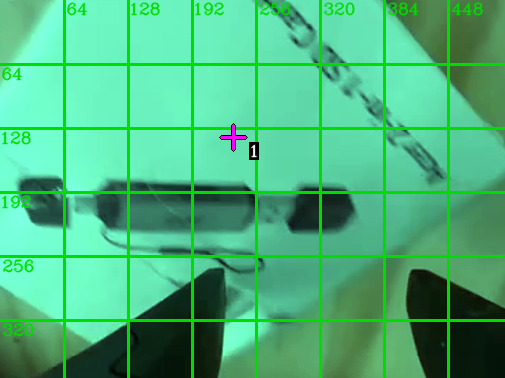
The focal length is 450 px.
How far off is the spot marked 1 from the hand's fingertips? 43 millimetres
